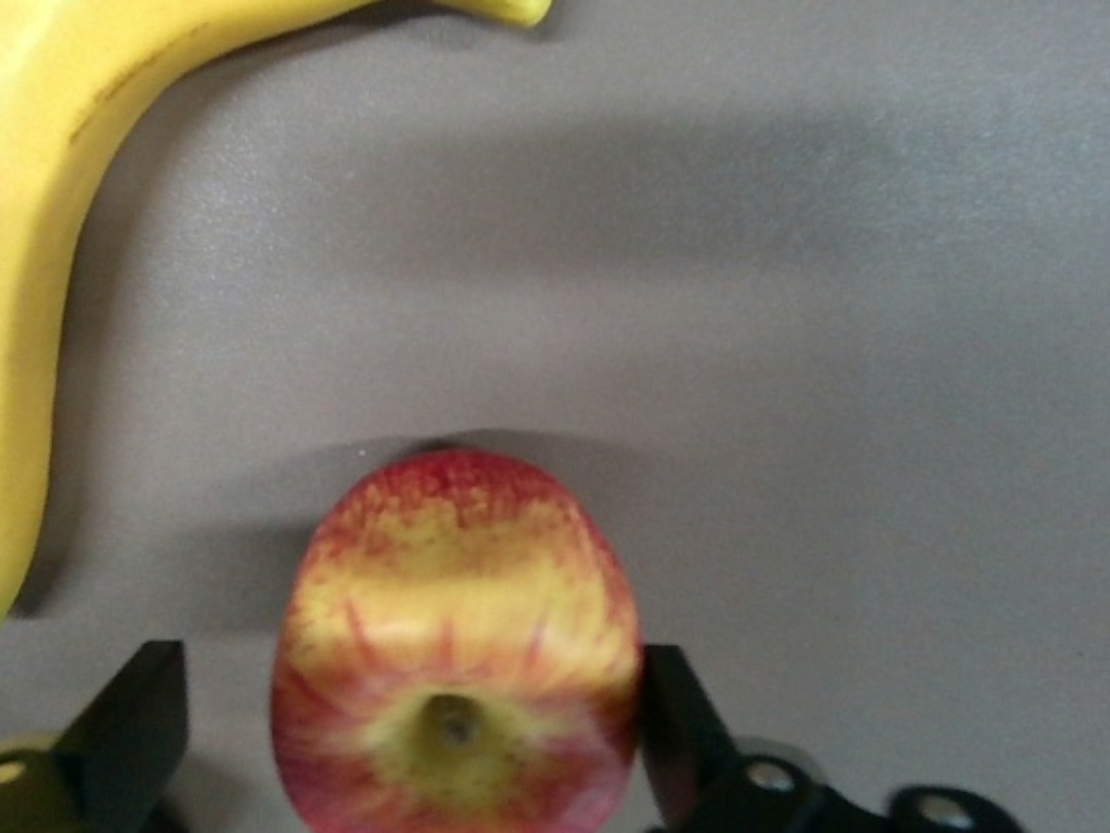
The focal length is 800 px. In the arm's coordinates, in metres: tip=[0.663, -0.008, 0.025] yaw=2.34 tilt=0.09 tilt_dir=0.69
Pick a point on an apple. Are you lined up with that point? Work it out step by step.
Apple: at (456, 693)
Going straight down, the gripper lands at: (412, 690)
Gap right in the image: about 0.010 m
Gap up in the image: about 0.019 m
Image right, in the arm's axes = (cos(yaw), sin(yaw)) = (cos(2.34), sin(2.34)) = (-0.696, 0.718)
Image up, in the arm's axes = (-sin(yaw), cos(yaw)) = (-0.718, -0.696)
Move = gap right * image right + gap up * image up = 0.010 * (-0.696, 0.718) + 0.019 * (-0.718, -0.696) = (-0.021, -0.006) m
Target = tip + move = (0.663, -0.008) + (-0.021, -0.006) = (0.642, -0.014) m
Length of the move = sqrt((-0.021)^2 + (-0.006)^2) = 0.022 m
Lined up (within 0.02 m)? 0.022 >= 0.02, so no
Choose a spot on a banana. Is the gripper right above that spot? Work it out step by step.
Banana: at (46, 234)
Going straight down, the gripper lands at: (412, 690)
Gap right in the image: about -0.064 m
Gap up in the image: about 0.093 m
Image right, in the arm's axes = (cos(yaw), sin(yaw)) = (cos(2.34), sin(2.34)) = (-0.696, 0.718)
Image up, in the arm's axes = (-sin(yaw), cos(yaw)) = (-0.718, -0.696)
Move = gap right * image right + gap up * image up = -0.064 * (-0.696, 0.718) + 0.093 * (-0.718, -0.696) = (-0.022, -0.111) m
Target = tip + move = (0.663, -0.008) + (-0.022, -0.111) = (0.641, -0.119) m
Length of the move = sqrt((-0.022)^2 + (-0.111)^2) = 0.113 m
Lined up (within 0.02 m)? 0.113 >= 0.02, so no
